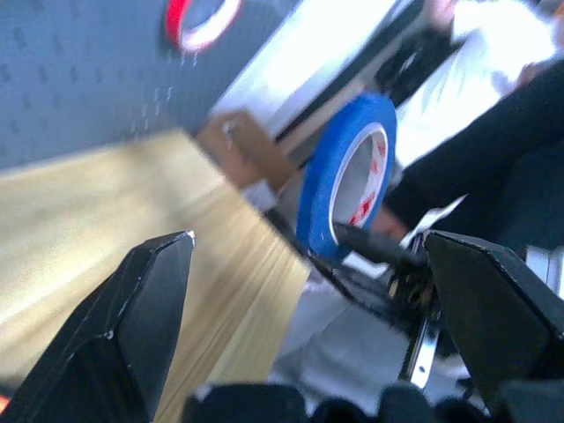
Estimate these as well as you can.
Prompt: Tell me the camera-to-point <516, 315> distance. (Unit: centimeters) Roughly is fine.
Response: about 7 cm

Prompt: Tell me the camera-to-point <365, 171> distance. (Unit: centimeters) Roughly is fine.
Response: about 26 cm

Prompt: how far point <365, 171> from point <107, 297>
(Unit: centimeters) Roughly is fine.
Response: about 22 cm

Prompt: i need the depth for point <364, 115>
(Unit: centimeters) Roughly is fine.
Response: about 19 cm

